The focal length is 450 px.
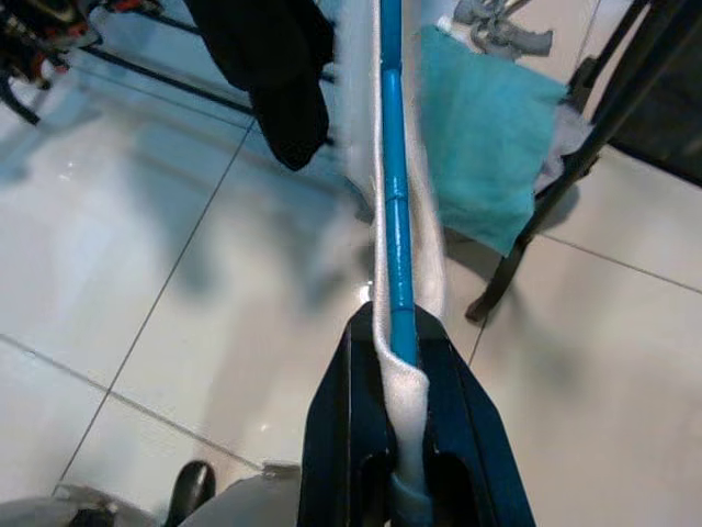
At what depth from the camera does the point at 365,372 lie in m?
0.07

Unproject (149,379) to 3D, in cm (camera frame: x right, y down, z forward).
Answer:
(-34.5, 21.0, 76.1)

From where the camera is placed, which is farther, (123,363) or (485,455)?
(123,363)

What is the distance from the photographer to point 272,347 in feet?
2.46

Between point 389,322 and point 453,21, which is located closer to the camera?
point 389,322

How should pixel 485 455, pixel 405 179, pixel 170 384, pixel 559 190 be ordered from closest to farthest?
pixel 485 455 < pixel 405 179 < pixel 559 190 < pixel 170 384

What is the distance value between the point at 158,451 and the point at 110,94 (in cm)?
71.7

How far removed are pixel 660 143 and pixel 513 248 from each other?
389mm

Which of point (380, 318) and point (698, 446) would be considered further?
point (698, 446)

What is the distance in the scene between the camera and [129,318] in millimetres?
793

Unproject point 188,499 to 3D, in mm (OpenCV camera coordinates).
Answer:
(-258, 385, 702)

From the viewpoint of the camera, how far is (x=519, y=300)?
0.75m

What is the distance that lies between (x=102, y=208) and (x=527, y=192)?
0.77 metres

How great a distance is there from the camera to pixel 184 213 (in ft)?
2.76

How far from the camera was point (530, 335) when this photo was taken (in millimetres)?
729

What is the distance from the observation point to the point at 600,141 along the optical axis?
1.530 ft

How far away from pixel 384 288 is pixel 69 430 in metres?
0.88

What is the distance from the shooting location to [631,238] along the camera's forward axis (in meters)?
0.77

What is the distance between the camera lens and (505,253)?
0.66 m

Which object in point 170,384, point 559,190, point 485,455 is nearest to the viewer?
point 485,455

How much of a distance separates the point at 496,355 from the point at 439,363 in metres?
0.70

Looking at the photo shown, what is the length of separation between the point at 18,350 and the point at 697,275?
1199 mm

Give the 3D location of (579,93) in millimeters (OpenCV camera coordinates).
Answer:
(415, -295, 795)
